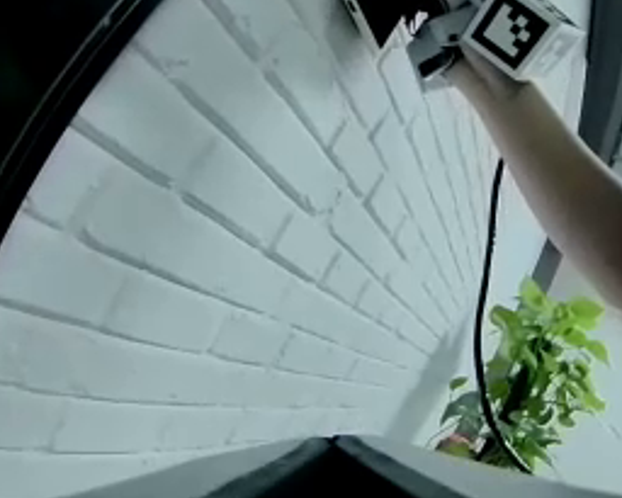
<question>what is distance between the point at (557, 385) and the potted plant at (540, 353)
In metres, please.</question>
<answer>0.141 metres</answer>
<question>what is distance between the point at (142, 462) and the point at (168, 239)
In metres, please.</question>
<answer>0.254 metres</answer>
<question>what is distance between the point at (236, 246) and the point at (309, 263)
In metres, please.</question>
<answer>0.123 metres</answer>
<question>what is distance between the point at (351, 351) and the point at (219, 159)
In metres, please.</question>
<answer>0.451 metres</answer>
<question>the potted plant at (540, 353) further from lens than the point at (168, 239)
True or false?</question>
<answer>True</answer>
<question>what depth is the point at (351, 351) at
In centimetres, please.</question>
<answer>64.1 centimetres</answer>
